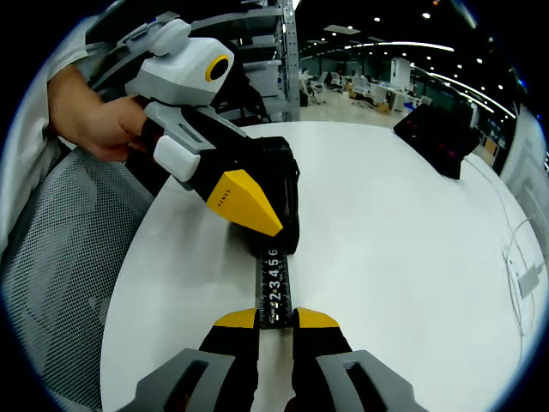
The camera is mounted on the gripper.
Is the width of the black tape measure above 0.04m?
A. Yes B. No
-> B. No
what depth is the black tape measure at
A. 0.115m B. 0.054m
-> A. 0.115m
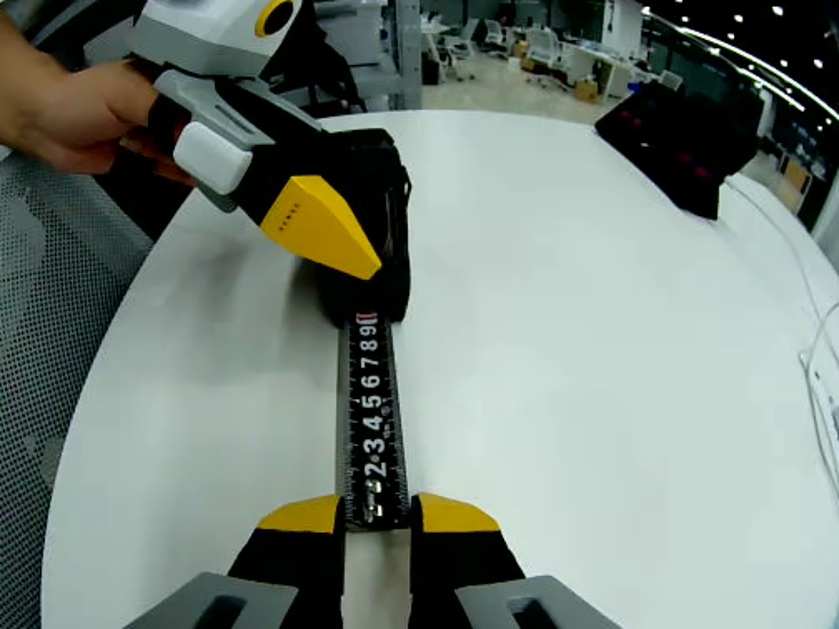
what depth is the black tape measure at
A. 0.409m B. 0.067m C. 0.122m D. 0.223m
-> C. 0.122m
